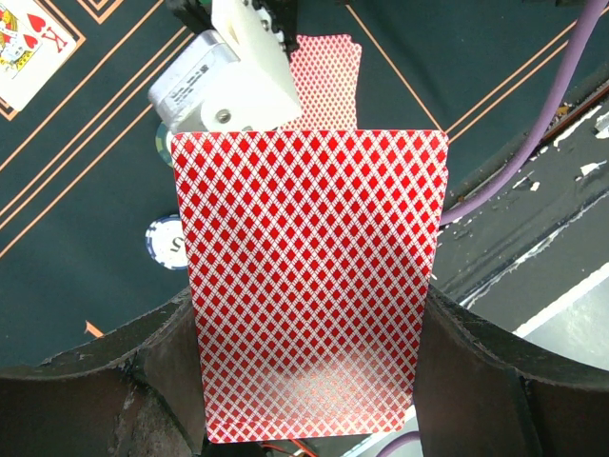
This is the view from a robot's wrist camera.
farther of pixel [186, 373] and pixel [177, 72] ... pixel [177, 72]
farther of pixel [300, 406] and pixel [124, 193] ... pixel [124, 193]
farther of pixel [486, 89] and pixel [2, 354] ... pixel [2, 354]
